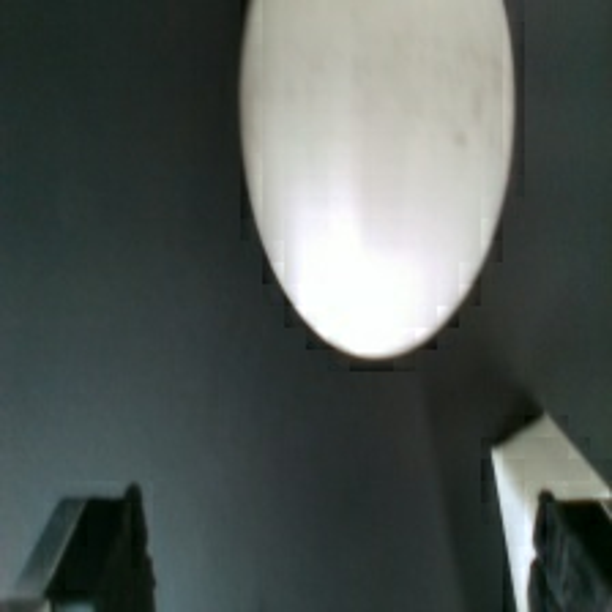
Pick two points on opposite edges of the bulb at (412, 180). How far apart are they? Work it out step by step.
Actual size ≈ 5.2 cm
Opposite edges: (247, 180), (506, 180)
Size in the image = 506 - 247 = 259 px
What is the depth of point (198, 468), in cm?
14.4
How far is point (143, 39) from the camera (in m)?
0.124
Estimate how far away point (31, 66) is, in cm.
12.3
